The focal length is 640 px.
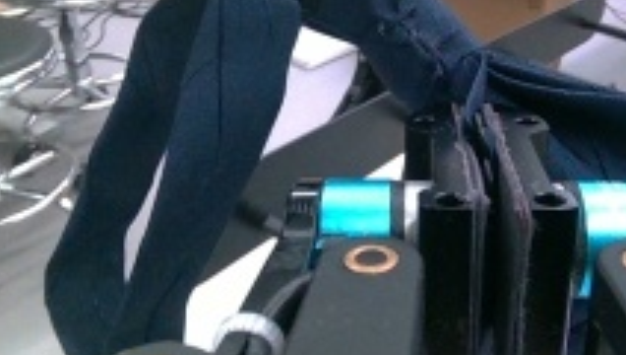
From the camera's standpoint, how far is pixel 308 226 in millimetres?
86

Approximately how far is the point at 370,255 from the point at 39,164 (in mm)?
1501

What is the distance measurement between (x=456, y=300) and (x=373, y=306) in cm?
2.1

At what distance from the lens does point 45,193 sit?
136.4 cm

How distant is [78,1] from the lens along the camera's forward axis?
1427mm

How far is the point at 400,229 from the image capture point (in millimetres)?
83

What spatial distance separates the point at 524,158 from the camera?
87 millimetres

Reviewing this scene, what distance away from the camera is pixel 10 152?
1.523 metres

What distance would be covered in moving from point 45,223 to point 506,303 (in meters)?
1.480

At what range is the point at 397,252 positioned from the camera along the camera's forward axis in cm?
7.2

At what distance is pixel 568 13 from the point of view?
26.0cm

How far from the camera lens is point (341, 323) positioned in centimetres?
6.2

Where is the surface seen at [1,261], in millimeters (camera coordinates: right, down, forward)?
(-592, 159, 1350)

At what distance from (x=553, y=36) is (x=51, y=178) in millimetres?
1400

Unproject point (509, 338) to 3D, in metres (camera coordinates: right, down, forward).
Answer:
(0.026, 0.021, 0.082)

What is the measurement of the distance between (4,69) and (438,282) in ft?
3.893

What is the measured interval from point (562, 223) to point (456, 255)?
0.014 m

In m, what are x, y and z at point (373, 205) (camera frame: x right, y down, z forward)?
(0.008, 0.004, 0.086)
